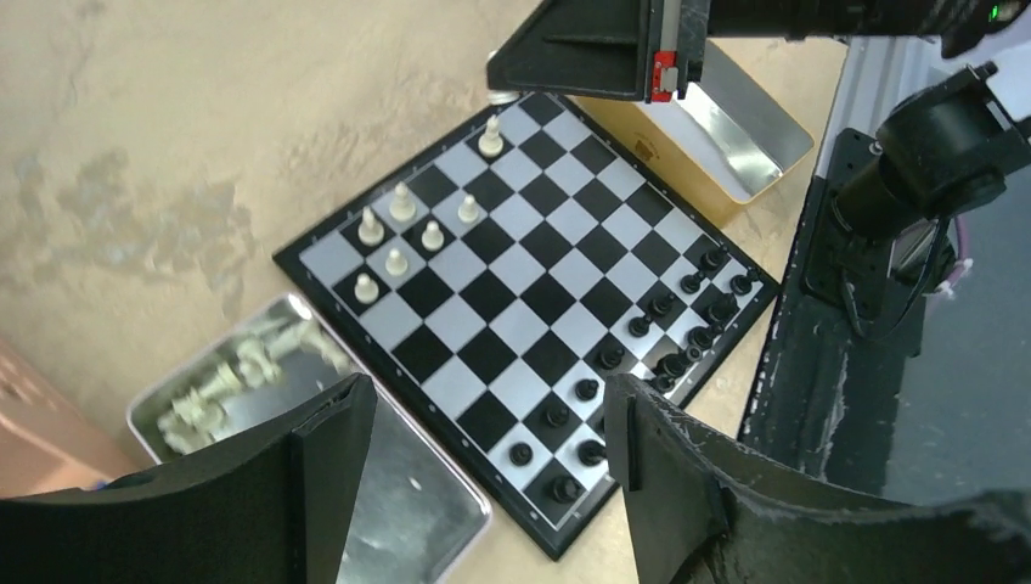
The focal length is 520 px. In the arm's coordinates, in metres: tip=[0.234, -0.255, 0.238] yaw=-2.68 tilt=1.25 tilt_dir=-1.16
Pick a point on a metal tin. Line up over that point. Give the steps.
Metal tin: at (420, 520)
Spot straight below the gripper: (463, 465)
Gap right in the image ≈ -0.026 m
Gap up in the image ≈ -0.032 m
Image right, in the arm's axes = (cos(yaw), sin(yaw)) = (cos(-2.68), sin(-2.68)) = (-0.895, -0.445)
Image up, in the arm's axes = (-sin(yaw), cos(yaw)) = (0.445, -0.895)
Move = gap right · image right + gap up · image up = -0.026 · (-0.895, -0.445) + (-0.032) · (0.445, -0.895) = (0.009, 0.040) m
Target = tip + move = (0.234, -0.255) + (0.009, 0.040) = (0.243, -0.215) m
Distance to move = √(0.009² + 0.040²) = 0.041 m
Lined up to begin with (within 0.02 m)? 0.041 ≥ 0.02, so no
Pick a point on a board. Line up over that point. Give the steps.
Board: at (484, 331)
Spot straight below the gripper: (463, 465)
Gap right in the image ≈ 0.011 m
Gap up in the image ≈ 0.092 m
Image right, in the arm's axes = (cos(yaw), sin(yaw)) = (cos(-2.68), sin(-2.68)) = (-0.895, -0.445)
Image up, in the arm's axes = (-sin(yaw), cos(yaw)) = (0.445, -0.895)
Move = gap right · image right + gap up · image up = 0.011 · (-0.895, -0.445) + 0.092 · (0.445, -0.895) = (0.031, -0.087) m
Target = tip + move = (0.234, -0.255) + (0.031, -0.087) = (0.265, -0.342) m
Distance to move = √(0.031² + (-0.087)²) = 0.092 m
Lined up to begin with (within 0.02 m)? 0.092 ≥ 0.02, so no
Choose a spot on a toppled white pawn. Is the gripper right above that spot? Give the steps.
Toppled white pawn: at (491, 145)
Spot straight below the gripper: (463, 465)
Gap right in the image ≈ 0.011 m
Gap up in the image ≈ 0.247 m
Image right, in the arm's axes = (cos(yaw), sin(yaw)) = (cos(-2.68), sin(-2.68)) = (-0.895, -0.445)
Image up, in the arm's axes = (-sin(yaw), cos(yaw)) = (0.445, -0.895)
Move = gap right · image right + gap up · image up = 0.011 · (-0.895, -0.445) + 0.247 · (0.445, -0.895) = (0.100, -0.226) m
Target = tip + move = (0.234, -0.255) + (0.100, -0.226) = (0.334, -0.481) m
Distance to move = √(0.100² + (-0.226)²) = 0.247 m
Lined up (within 0.02 m)? 0.247 ≥ 0.02, so no
